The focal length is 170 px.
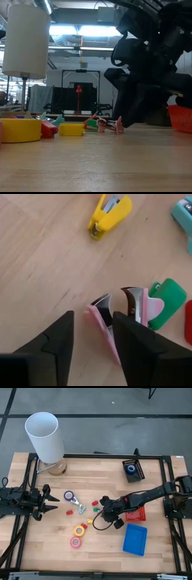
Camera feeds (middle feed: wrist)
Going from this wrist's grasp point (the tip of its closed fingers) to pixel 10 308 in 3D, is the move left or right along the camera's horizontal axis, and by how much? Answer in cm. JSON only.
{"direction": "left", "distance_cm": 5.5}

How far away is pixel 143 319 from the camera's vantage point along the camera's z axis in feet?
0.382

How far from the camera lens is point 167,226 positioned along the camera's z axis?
16.8 cm

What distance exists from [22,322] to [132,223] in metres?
0.121

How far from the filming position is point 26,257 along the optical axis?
117 mm

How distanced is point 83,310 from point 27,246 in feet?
0.198

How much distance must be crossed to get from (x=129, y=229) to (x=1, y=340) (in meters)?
0.131

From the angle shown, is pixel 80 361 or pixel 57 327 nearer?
pixel 57 327

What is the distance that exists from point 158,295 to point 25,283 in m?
0.096

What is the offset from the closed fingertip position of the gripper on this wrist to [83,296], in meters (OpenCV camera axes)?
(-0.009, -0.013, 0.017)

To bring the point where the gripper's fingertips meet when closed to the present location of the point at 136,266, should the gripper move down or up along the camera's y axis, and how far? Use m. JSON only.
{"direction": "up", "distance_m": 0.037}

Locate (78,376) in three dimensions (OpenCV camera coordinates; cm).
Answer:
(-1.2, 5.8, 11.6)

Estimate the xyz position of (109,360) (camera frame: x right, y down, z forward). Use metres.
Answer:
(0.009, 0.051, 0.126)

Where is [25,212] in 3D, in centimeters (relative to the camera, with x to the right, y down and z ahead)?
(-5.2, -5.7, 12.2)

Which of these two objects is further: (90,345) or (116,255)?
(116,255)

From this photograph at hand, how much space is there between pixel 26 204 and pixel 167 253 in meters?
0.125

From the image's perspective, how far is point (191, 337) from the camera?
147 mm

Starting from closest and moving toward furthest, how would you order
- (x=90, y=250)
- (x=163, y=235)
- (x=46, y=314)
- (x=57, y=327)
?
(x=57, y=327) → (x=46, y=314) → (x=90, y=250) → (x=163, y=235)

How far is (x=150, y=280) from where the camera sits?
15.1 centimetres

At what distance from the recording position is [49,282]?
0.393 ft

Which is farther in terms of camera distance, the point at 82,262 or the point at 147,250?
the point at 147,250

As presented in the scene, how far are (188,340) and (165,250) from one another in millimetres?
79

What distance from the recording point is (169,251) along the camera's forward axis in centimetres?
16.3

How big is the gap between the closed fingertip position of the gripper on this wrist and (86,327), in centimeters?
1.8

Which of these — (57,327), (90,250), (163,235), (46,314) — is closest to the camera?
(57,327)

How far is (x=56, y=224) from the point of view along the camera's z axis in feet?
0.425

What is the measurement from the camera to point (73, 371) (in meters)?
0.115
